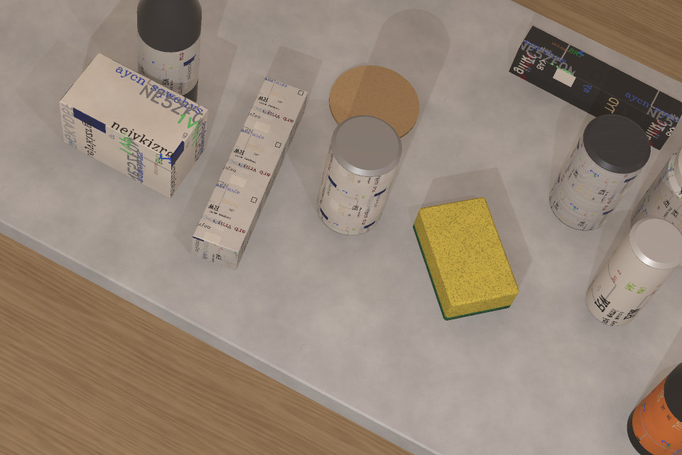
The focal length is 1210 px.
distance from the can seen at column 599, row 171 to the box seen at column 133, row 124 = 44 cm
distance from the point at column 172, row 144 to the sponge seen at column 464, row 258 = 30 cm
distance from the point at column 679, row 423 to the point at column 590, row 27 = 151 cm
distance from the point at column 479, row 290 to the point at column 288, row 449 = 86 cm
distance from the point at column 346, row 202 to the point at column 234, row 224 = 11 cm
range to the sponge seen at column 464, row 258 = 116 cm
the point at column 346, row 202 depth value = 114 cm
